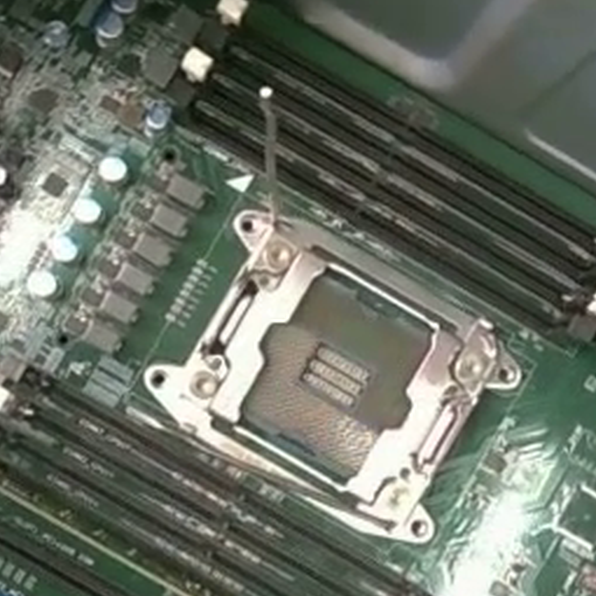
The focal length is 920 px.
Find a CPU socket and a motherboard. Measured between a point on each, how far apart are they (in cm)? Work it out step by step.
CPU socket: pixel (335, 379), depth: about 28.9 cm
Motherboard: pixel (157, 421), depth: about 27.0 cm
Difference across the image: about 5.7 cm
Depth difference = 28.9 - 27.0 = 1.9 cm
Straight-line distance = sqrt(difference across the image^2 + depth difference^2) = sqrt(5.7^2 + 1.9^2) = 6.0 cm
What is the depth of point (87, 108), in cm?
28.9
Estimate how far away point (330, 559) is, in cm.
28.9
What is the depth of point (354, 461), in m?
0.29
